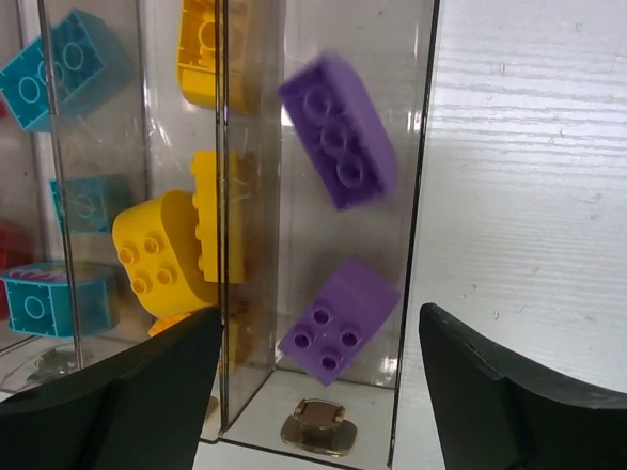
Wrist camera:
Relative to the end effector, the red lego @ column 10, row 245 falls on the left.
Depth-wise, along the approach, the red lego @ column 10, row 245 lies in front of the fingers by 9 cm.
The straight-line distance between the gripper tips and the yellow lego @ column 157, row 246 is 10 cm.
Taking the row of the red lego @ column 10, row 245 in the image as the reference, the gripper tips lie below it.
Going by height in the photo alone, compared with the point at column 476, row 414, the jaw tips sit higher.
